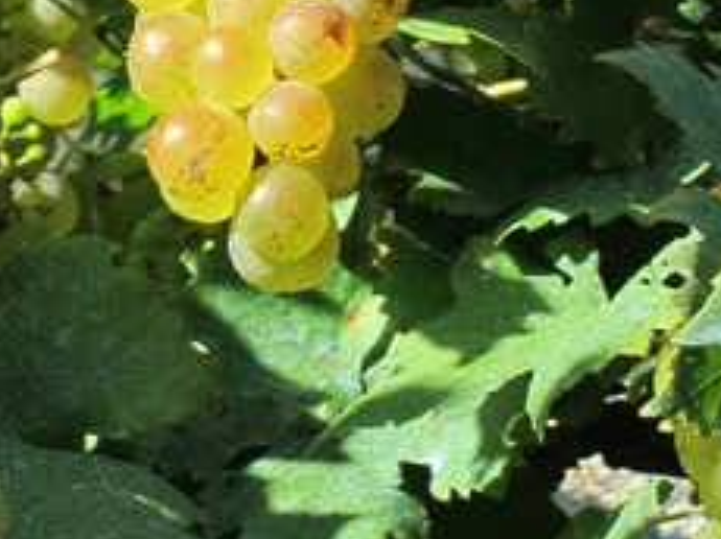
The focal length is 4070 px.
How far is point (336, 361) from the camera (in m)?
0.838
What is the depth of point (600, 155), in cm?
83.2
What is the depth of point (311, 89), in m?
0.752
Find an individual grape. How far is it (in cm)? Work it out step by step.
Location: (199, 158)
Edge pixels: (195, 101), (205, 224)
Span in pixels = √((205 − 195)² + (224 − 101)²) = 123 px
Actual span ≈ 2.3 cm
Depth = focal length × actual span / span in pixels = 4070 × 2.3 / 123 = 76.1 cm
